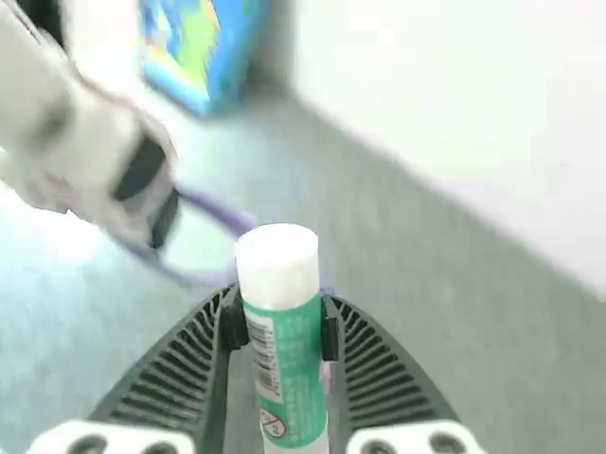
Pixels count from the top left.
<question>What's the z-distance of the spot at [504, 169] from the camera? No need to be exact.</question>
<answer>It's 47 cm away.</answer>
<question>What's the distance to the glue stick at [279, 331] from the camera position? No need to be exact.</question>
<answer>Approximately 12 cm.</answer>
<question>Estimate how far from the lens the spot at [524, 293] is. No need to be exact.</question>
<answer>Its depth is about 45 cm.</answer>
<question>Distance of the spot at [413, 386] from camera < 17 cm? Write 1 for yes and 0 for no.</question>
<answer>1</answer>
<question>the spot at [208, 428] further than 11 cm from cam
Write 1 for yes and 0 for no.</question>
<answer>0</answer>
